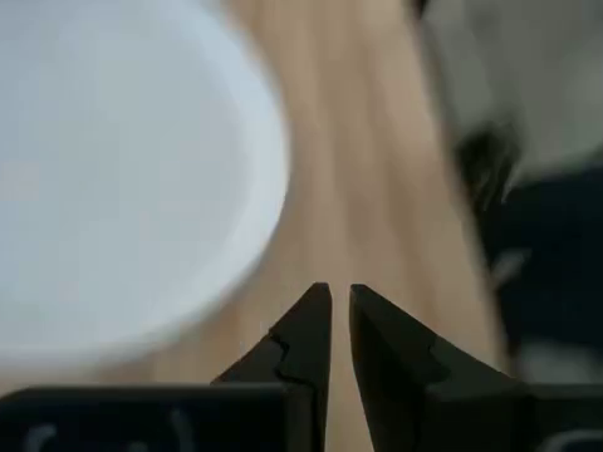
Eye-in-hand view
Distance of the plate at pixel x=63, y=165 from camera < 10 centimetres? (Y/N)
N
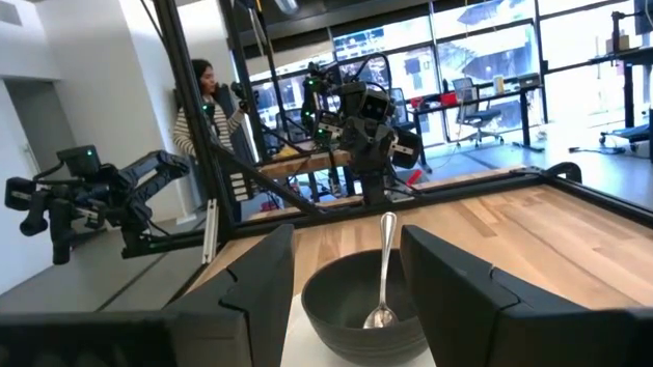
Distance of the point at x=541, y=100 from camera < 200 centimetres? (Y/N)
N
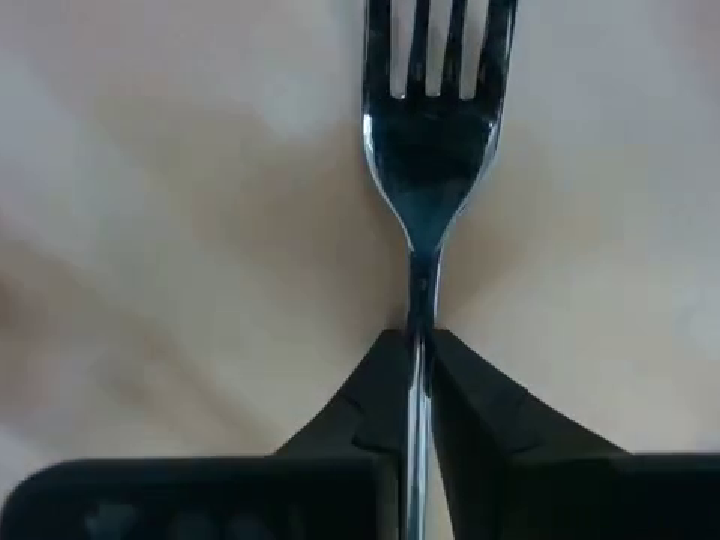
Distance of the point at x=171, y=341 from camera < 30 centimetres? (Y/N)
Y
